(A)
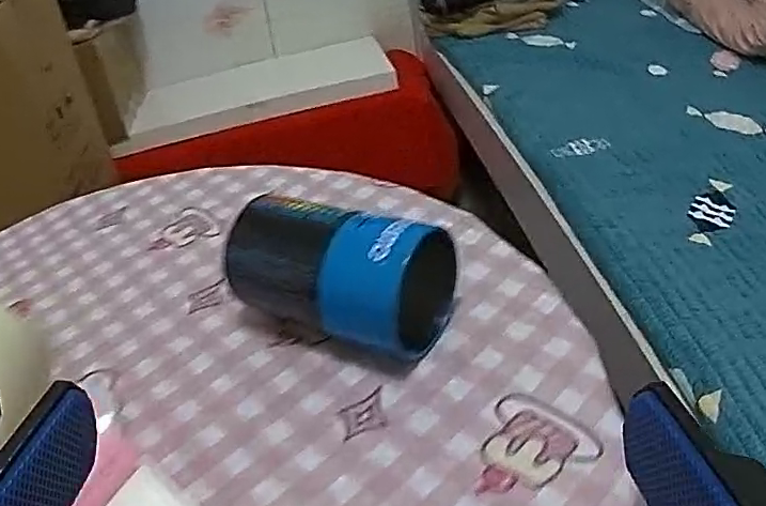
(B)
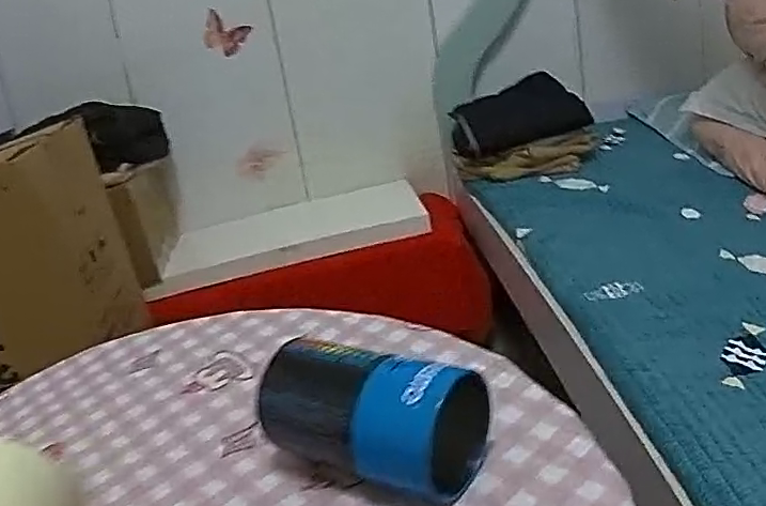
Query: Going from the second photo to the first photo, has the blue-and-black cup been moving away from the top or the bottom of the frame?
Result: the bottom
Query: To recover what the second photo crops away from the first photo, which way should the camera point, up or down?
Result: down
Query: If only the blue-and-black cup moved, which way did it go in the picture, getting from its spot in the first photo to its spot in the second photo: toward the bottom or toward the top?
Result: toward the bottom
